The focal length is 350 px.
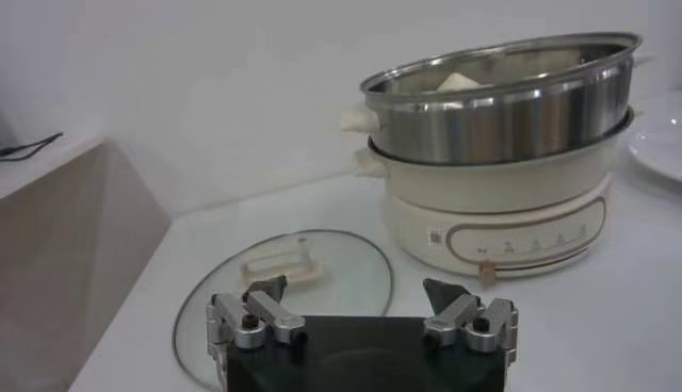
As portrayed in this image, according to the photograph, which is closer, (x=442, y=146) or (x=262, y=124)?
(x=442, y=146)

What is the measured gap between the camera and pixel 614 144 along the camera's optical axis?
0.337 meters

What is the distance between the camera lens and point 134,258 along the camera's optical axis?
0.796 meters

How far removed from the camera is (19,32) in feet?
1.960

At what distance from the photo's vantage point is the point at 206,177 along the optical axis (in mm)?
740

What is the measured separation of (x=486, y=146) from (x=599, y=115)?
0.101 meters

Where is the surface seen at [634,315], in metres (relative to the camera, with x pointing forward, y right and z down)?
(0.325, 0.274, 0.111)

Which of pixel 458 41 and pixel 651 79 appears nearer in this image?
pixel 458 41

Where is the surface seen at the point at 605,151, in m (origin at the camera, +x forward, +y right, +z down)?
(0.334, 0.254, -0.044)

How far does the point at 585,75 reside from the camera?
0.949 feet

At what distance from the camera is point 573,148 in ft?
1.024

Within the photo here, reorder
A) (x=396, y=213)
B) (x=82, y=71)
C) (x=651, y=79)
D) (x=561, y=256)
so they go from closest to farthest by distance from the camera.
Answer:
(x=561, y=256), (x=396, y=213), (x=82, y=71), (x=651, y=79)

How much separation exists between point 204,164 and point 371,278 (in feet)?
1.518

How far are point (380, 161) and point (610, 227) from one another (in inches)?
11.89

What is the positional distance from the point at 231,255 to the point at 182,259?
93 millimetres

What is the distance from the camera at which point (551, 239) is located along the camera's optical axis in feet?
1.176

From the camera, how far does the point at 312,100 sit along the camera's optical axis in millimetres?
701

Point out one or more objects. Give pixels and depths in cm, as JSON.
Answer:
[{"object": "steamer", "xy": [501, 118], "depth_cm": 30.5}, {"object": "cover", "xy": [321, 277], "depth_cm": 47.1}]
